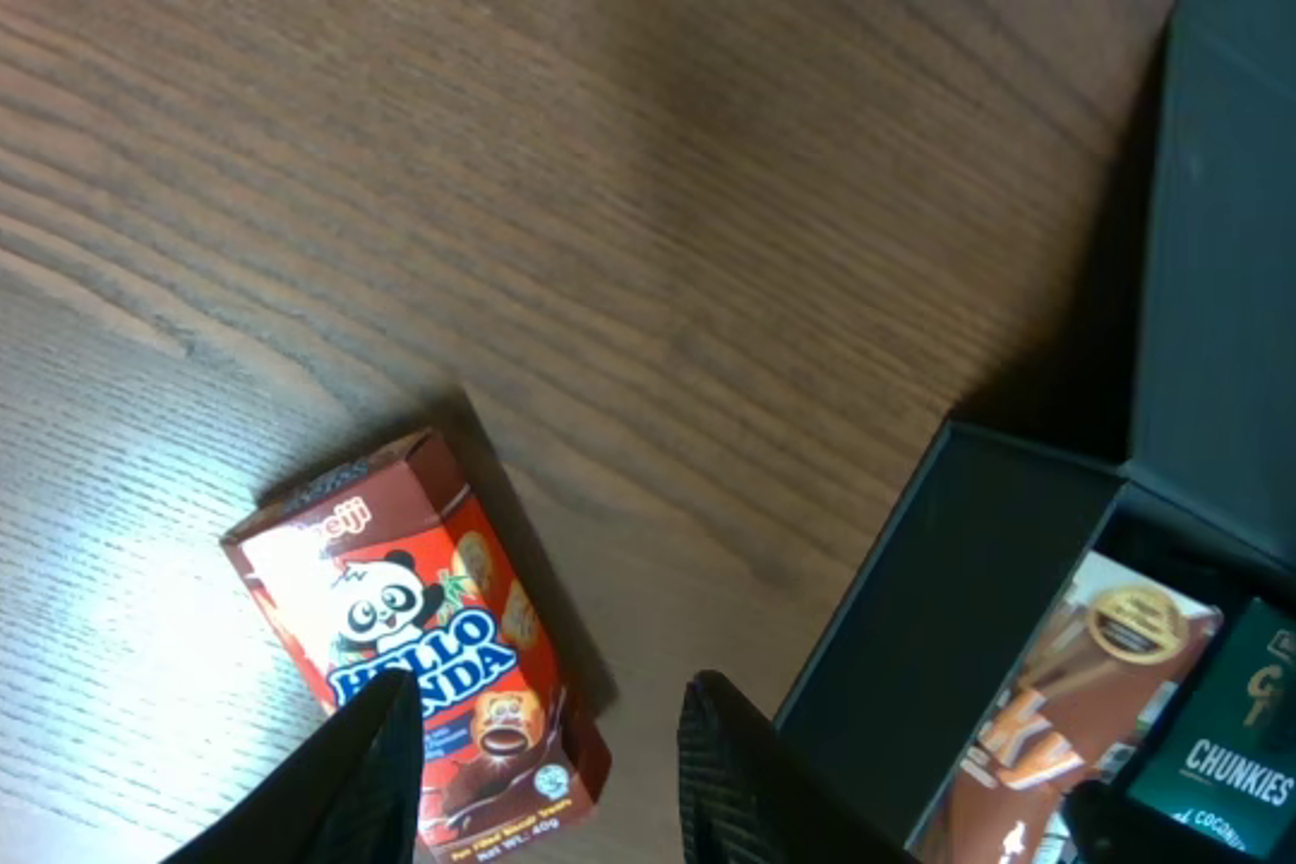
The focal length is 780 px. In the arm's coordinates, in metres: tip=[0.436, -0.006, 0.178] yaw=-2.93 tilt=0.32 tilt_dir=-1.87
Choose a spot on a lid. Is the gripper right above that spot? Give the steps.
Lid: at (1220, 416)
Where the gripper would land: (459, 434)
Gap right in the image ≈ 0.229 m
Gap up in the image ≈ 0.015 m
Image right, in the arm's axes = (cos(yaw), sin(yaw)) = (cos(-2.93), sin(-2.93)) = (-0.978, -0.210)
Image up, in the arm's axes = (-sin(yaw), cos(yaw)) = (0.210, -0.978)
Move = gap right * image right + gap up * image up = 0.229 * (-0.978, -0.210) + 0.015 * (0.210, -0.978) = (-0.221, -0.063) m
Target = tip + move = (0.436, -0.006) + (-0.221, -0.063) = (0.215, -0.069) m
Length of the move = sqrt((-0.221)^2 + (-0.063)^2) = 0.230 m
Lined up (within 0.02 m)? 0.230 >= 0.02, so no
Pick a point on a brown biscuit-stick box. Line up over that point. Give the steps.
Brown biscuit-stick box: at (373, 560)
Where the gripper would land: (459, 434)
Gap right in the image ≈ -0.028 m
Gap up in the image ≈ -0.032 m
Image right, in the arm's axes = (cos(yaw), sin(yaw)) = (cos(-2.93), sin(-2.93)) = (-0.978, -0.210)
Image up, in the arm's axes = (-sin(yaw), cos(yaw)) = (0.210, -0.978)
Move = gap right * image right + gap up * image up = -0.028 * (-0.978, -0.210) + (-0.032) * (0.210, -0.978) = (0.021, 0.037) m
Target = tip + move = (0.436, -0.006) + (0.021, 0.037) = (0.457, 0.031) m
Length of the move = sqrt(0.021^2 + 0.037^2) = 0.043 m
Already lined up (within 0.02 m)? 0.043 >= 0.02, so no
